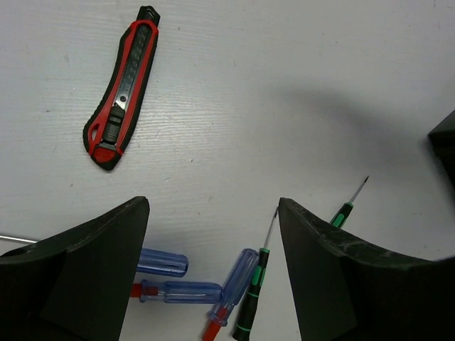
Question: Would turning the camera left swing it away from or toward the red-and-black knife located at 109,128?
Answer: toward

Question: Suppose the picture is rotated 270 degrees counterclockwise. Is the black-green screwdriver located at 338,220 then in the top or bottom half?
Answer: bottom

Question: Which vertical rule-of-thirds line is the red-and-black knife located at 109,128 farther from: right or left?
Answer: right

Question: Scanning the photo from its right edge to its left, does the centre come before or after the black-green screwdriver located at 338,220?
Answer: after

